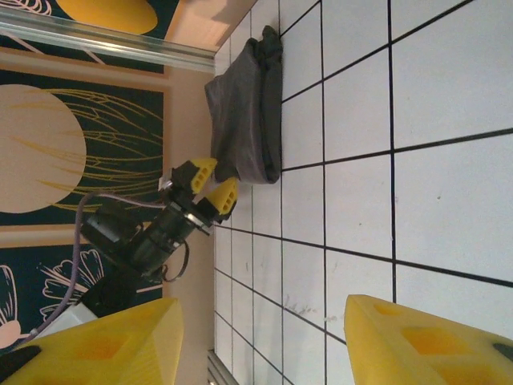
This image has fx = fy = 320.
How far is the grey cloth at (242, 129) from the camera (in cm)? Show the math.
Physical span ≈ 19.8 cm
Edges: (242, 181), (244, 48)
Apparent span = √((244 - 242)² + (181 - 48)²) = 133 px
Distance = focal length · physical span / apparent span = 320 · 19.8 / 133 = 47.6 cm
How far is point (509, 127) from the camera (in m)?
0.205
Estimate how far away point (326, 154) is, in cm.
37.3
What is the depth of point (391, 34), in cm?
28.9
